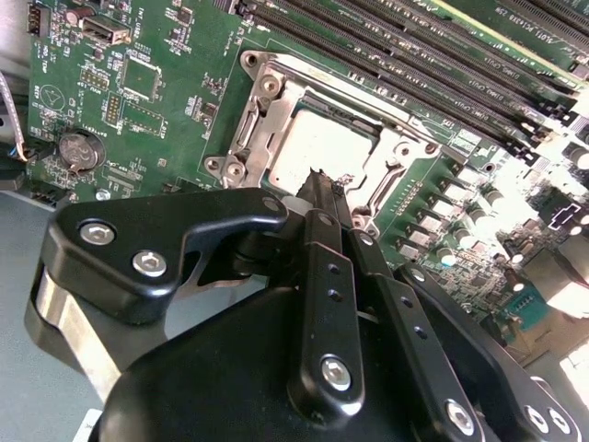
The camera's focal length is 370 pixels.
Q: Let me know whether the cpu at (x=323, y=148) is farther from the camera than 25 cm.
a) No
b) Yes
A: a
Q: Work out how far the spot at pixel (x=161, y=209) is from the camera's viewpoint.
a) 8.7 cm
b) 5.7 cm
c) 2.4 cm
d) 3.7 cm
A: a
Q: need distance the spot at pixel (x=39, y=52) to the cpu at (x=323, y=148)
a) 26.6 cm
b) 14.0 cm
A: b
Q: please estimate depth for the spot at pixel (x=209, y=180)
a) 19.6 cm
b) 38.8 cm
A: a
Q: Answer this for the image: the spot at pixel (x=358, y=241) closer to the camera than the spot at pixel (x=163, y=110)?
a) No
b) Yes
A: b
Q: Looking at this photo, what's the depth of the spot at pixel (x=39, y=52)?
a) 16.8 cm
b) 8.1 cm
A: a
